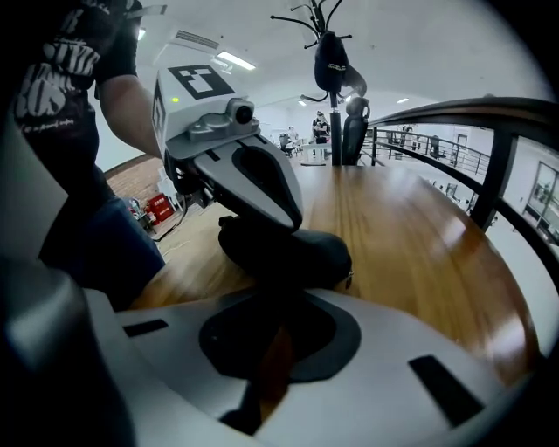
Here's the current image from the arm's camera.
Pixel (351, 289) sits 11.8 cm from the camera.
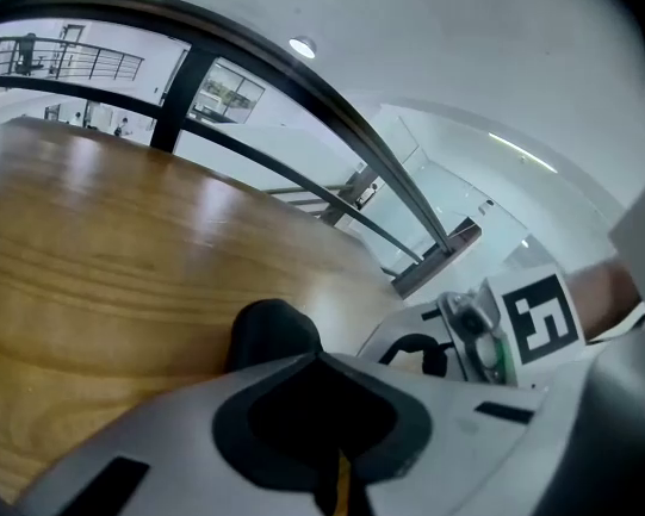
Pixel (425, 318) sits 12.9 cm from the camera.
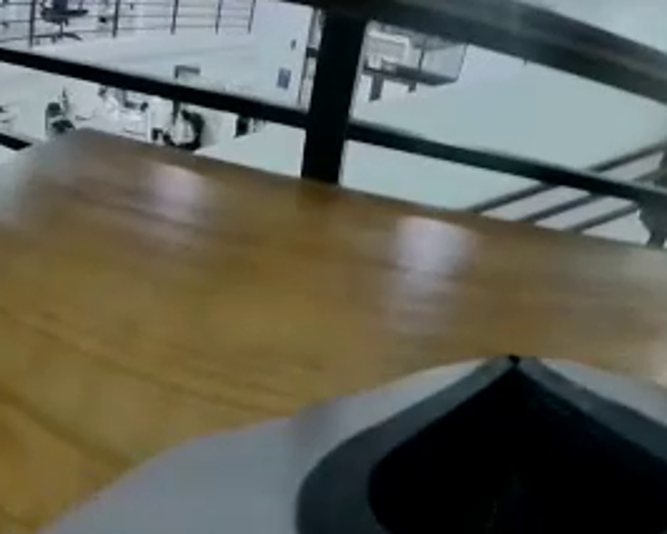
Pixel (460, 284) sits 33.9 cm from the camera.
